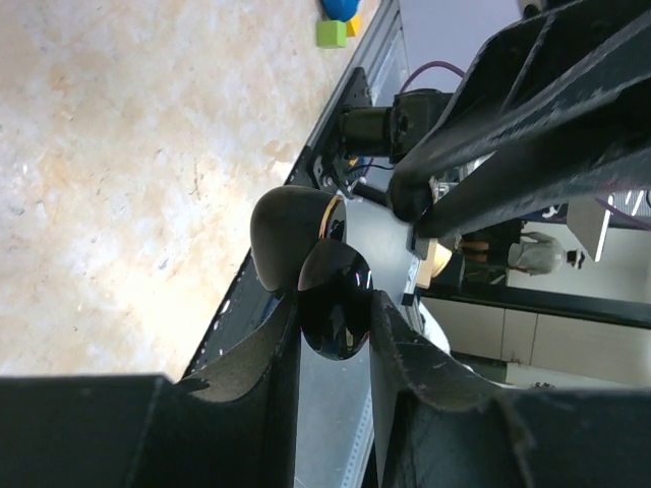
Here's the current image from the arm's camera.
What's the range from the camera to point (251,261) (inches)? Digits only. 16.3
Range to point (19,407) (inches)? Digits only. 1.3
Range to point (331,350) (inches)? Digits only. 5.3
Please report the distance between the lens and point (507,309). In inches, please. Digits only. 166.2
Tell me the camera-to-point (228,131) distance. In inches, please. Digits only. 14.4
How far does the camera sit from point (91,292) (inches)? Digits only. 10.4
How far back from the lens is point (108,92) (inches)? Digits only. 10.3
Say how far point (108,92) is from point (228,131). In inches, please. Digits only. 4.5
